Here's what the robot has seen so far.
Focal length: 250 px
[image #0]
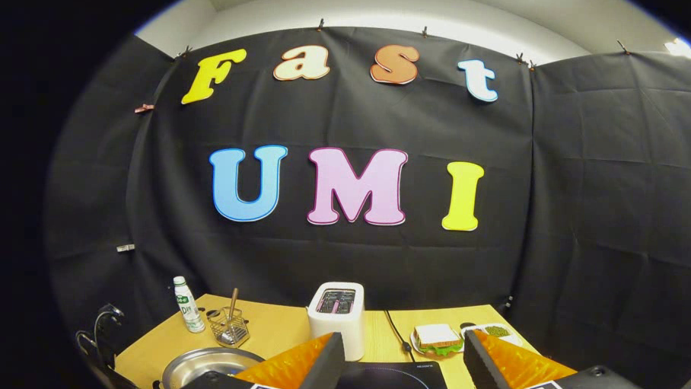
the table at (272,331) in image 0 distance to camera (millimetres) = 610
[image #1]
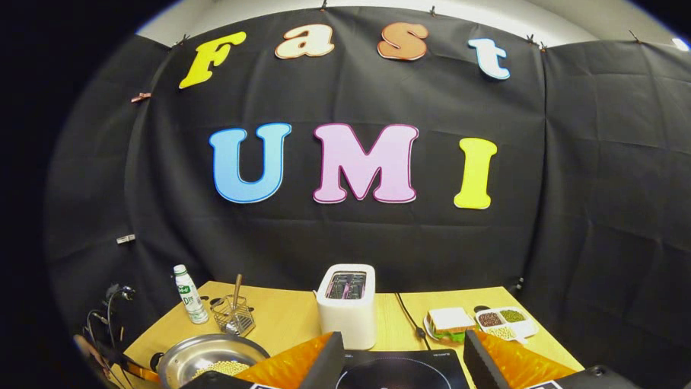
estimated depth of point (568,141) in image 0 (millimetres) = 686
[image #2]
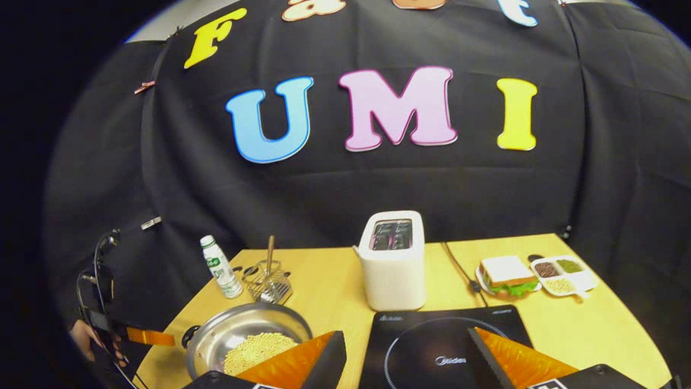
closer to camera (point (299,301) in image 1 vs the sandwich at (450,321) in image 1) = sandwich at (450,321) in image 1
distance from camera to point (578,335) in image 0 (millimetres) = 445
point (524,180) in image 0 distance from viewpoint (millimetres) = 873
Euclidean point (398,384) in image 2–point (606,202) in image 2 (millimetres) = 993
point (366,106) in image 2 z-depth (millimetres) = 744
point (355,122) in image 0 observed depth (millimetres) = 910
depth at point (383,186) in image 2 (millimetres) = 808
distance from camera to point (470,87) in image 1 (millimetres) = 807
